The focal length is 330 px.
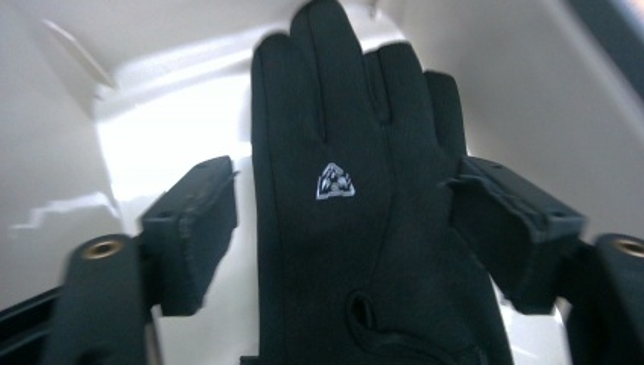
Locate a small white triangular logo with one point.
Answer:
(336,183)

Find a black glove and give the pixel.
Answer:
(357, 198)

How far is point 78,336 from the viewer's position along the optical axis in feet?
0.166

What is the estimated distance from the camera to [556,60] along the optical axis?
0.212 m

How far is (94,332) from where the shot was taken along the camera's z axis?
0.052m
